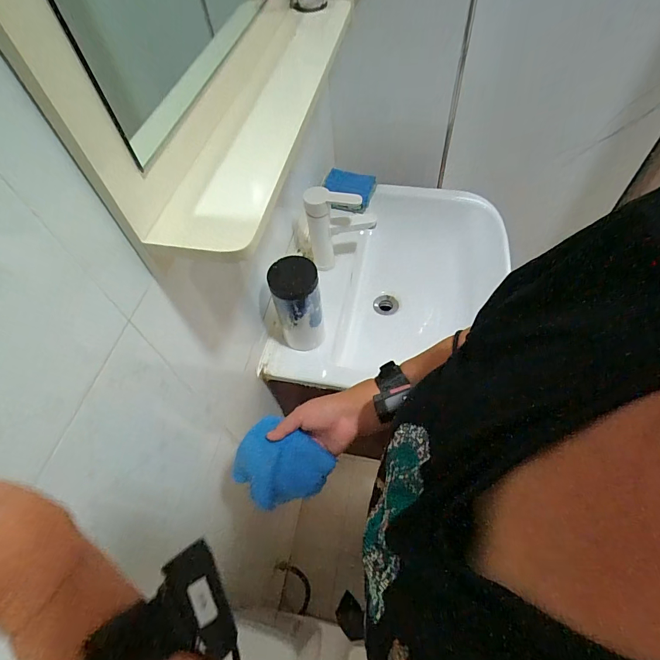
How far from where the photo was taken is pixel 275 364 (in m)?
0.76

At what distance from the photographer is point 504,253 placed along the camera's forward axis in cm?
107.6

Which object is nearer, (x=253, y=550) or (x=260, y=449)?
(x=260, y=449)

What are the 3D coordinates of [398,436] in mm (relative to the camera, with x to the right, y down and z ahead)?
(57, 89, 322)

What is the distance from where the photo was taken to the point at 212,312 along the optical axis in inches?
28.31

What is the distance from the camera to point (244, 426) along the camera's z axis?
705mm

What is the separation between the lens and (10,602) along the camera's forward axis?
0.694 ft

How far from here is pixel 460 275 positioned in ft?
3.52

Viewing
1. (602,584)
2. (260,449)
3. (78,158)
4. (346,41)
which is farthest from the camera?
(346,41)

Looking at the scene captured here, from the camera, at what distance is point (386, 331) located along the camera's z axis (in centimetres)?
103.3

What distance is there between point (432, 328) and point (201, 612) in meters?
0.92

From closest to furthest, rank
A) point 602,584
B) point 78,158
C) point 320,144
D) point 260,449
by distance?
point 602,584
point 78,158
point 260,449
point 320,144

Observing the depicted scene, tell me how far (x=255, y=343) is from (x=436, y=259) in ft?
1.84

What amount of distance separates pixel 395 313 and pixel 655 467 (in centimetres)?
87.9

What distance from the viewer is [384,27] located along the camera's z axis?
54.2 centimetres

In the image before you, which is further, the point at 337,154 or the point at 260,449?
the point at 337,154

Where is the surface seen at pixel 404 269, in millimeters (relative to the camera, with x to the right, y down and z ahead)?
(195, -159, 1017)

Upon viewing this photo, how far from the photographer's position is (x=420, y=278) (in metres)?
1.04

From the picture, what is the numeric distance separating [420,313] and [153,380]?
77.6cm

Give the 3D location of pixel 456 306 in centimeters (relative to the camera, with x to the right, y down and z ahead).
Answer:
(35.3, -6.4, 107.8)

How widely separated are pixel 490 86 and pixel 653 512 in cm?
105.1

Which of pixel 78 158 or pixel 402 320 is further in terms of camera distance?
pixel 402 320

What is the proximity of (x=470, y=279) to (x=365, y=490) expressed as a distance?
814 millimetres
